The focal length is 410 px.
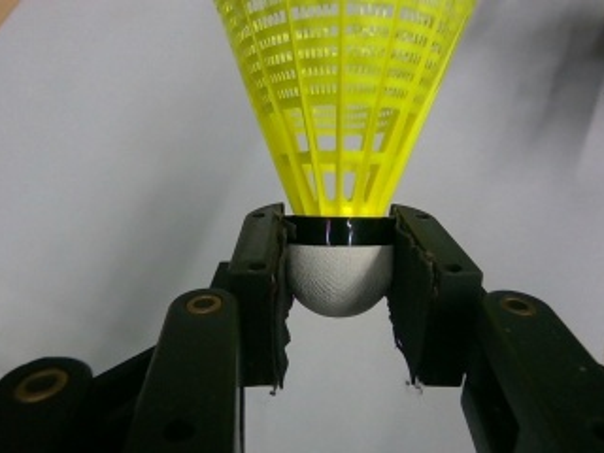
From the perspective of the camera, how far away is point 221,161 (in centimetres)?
29.6

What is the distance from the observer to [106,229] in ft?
0.91

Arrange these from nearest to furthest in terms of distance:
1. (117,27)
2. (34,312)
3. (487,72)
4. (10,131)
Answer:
1. (34,312)
2. (10,131)
3. (117,27)
4. (487,72)

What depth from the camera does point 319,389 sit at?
0.867ft

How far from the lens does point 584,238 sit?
309mm

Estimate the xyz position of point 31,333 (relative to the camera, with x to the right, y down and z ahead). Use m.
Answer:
(-0.171, 0.067, 0.255)

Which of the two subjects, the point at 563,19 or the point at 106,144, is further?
the point at 563,19

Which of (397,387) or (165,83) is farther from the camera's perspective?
(165,83)

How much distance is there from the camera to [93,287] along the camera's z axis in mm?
265

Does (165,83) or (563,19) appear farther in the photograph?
(563,19)

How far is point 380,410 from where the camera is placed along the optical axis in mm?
265

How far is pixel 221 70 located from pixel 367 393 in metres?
0.26

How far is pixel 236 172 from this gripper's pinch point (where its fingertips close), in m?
0.20

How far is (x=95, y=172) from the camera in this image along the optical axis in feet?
0.93

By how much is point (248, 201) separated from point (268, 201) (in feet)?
0.05

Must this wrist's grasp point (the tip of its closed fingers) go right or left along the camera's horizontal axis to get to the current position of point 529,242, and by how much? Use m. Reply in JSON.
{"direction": "right", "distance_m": 0.160}

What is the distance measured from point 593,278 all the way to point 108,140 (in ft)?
1.21

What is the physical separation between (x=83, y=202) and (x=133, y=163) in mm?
43

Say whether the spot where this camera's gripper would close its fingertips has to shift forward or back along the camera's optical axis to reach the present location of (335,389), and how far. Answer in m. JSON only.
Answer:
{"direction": "forward", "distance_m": 0.152}

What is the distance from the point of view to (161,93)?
0.30m

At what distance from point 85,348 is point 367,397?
182mm

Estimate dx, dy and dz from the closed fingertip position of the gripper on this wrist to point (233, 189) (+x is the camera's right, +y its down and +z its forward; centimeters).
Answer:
(-5.8, -3.4, 17.8)

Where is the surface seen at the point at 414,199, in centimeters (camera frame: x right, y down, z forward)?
(8.3, -2.0, 30.4)

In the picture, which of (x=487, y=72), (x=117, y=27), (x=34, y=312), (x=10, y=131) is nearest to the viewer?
(x=34, y=312)

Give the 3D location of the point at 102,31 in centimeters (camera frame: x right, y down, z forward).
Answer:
(-15.4, -15.1, 31.3)

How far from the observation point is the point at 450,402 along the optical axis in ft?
0.89

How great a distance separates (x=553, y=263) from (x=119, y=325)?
0.31 m
